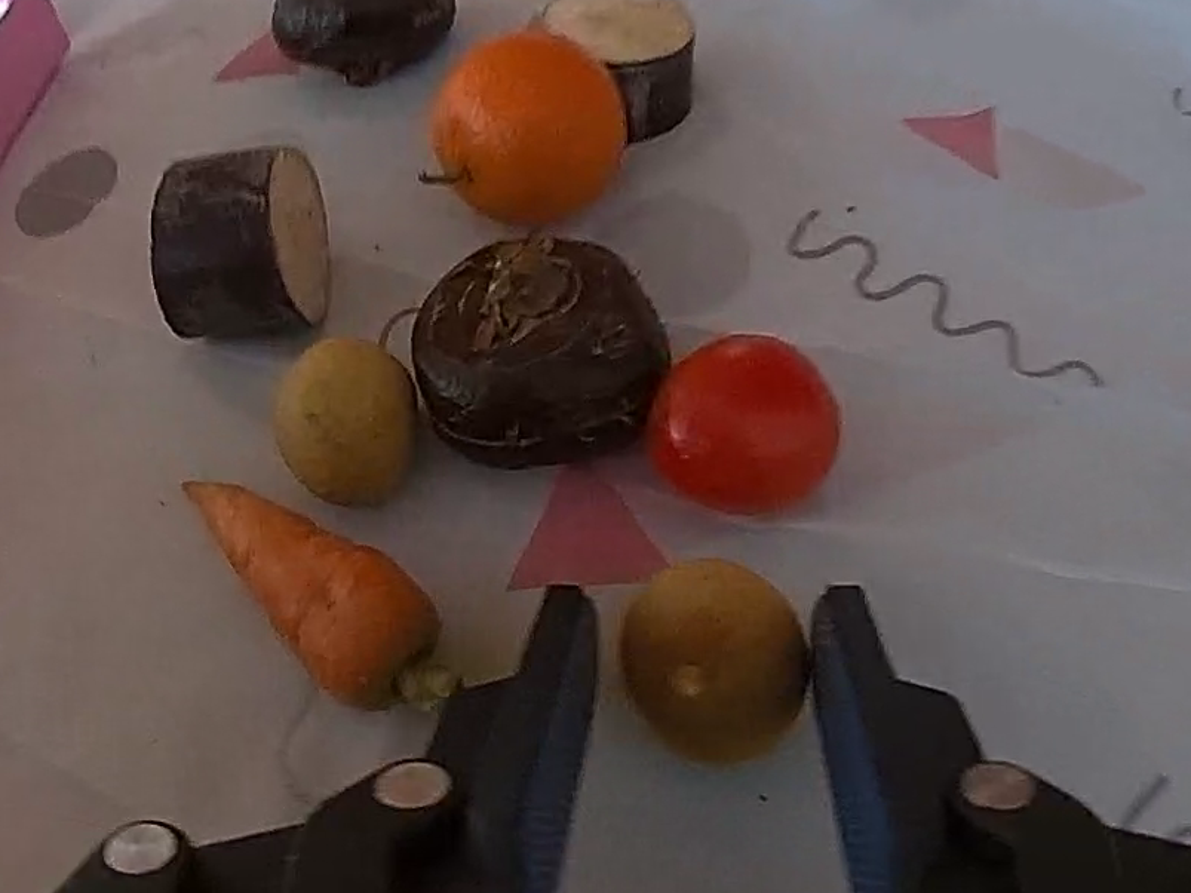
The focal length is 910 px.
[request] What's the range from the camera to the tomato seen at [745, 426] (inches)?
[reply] about 5.4 in
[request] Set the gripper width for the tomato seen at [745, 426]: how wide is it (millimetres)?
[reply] about 29 mm
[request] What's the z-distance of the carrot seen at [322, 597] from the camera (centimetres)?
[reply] about 12.0 cm
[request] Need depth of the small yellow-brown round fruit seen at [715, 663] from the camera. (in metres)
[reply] about 0.114 m
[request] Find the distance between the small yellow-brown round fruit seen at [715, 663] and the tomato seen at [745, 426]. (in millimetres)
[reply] about 37 mm
